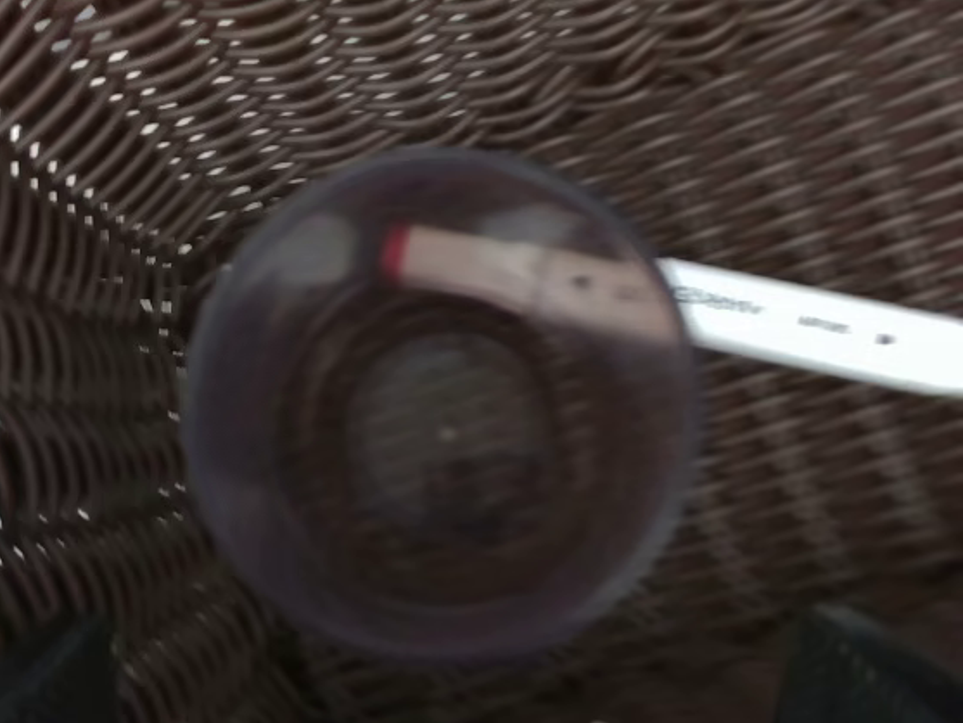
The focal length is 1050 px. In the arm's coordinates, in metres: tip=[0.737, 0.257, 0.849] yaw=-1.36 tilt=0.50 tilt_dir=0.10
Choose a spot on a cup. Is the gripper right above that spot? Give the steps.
Cup: pixel (440, 405)
Going straight down, the gripper lands at: (434, 622)
Offset right in the image ≈ 0.009 m
Offset up in the image ≈ 0.037 m
Image right, in the arm's axes = (cos(yaw), sin(yaw)) = (cos(-1.36), sin(-1.36)) = (0.209, -0.978)
Image up, in the arm's axes = (-sin(yaw), cos(yaw)) = (0.978, 0.209)
Move = offset right × image right + offset up × image up = 0.009 × (0.209, -0.978) + 0.037 × (0.978, 0.209) = (0.038, -0.001) m
Target = tip + move = (0.737, 0.257) + (0.038, -0.001) = (0.775, 0.256) m
Length of the move = √(0.038² + (-0.001)²) = 0.038 m
Lined up (within 0.02 m)? 0.038 ≥ 0.02, so no
